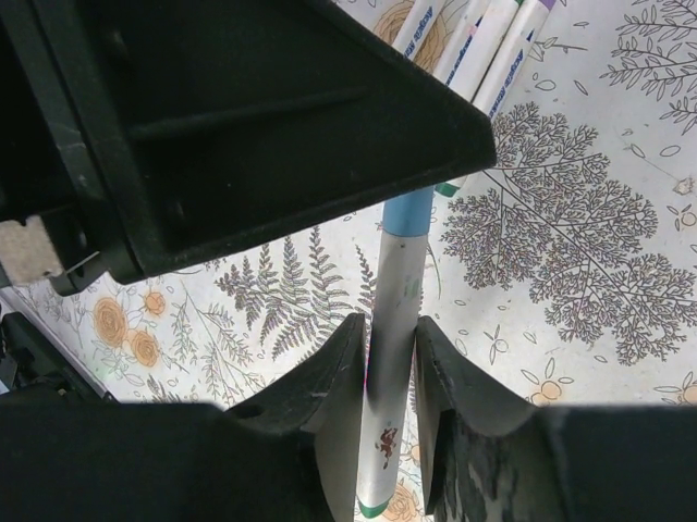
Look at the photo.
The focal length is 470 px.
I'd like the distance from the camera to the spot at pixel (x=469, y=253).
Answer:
Depth: 23.2 cm.
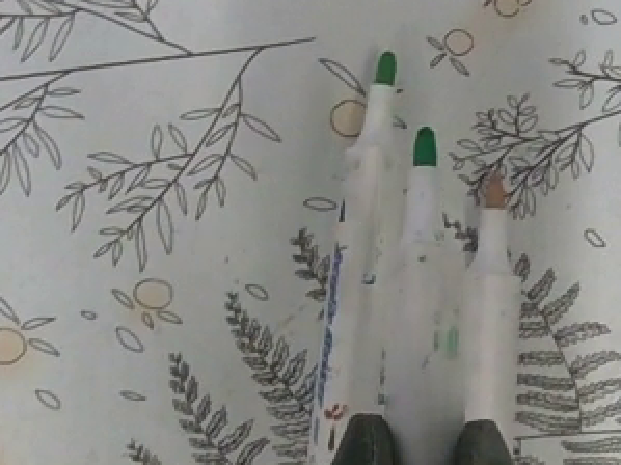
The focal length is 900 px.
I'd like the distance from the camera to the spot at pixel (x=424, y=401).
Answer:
Depth: 12.6 cm.
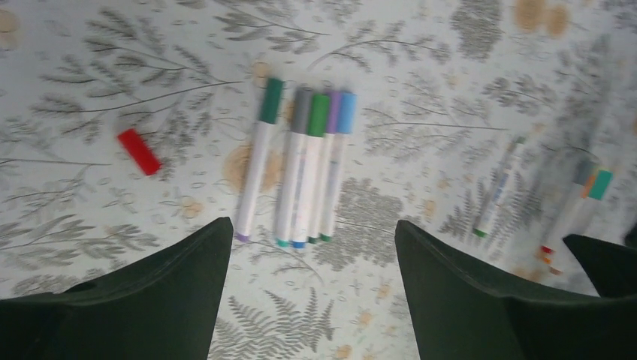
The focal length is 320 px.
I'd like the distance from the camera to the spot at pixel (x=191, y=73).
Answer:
Depth: 20.8 cm.
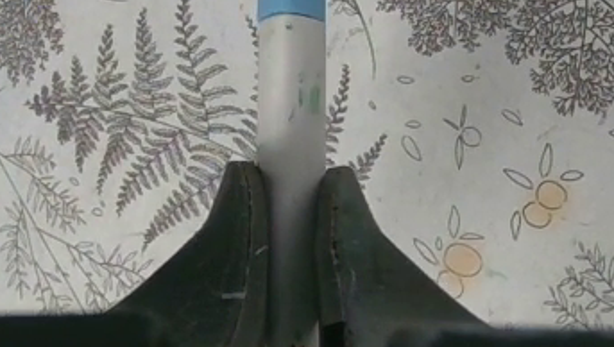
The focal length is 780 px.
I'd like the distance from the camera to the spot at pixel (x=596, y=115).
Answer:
Depth: 24.4 cm.
